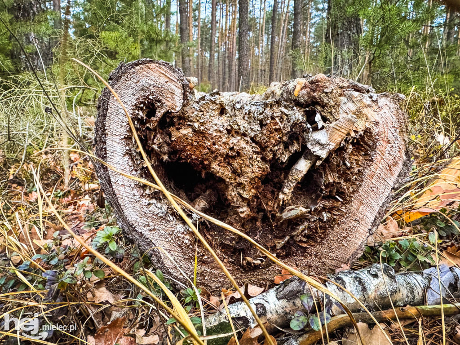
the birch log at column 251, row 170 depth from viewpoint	34.3cm
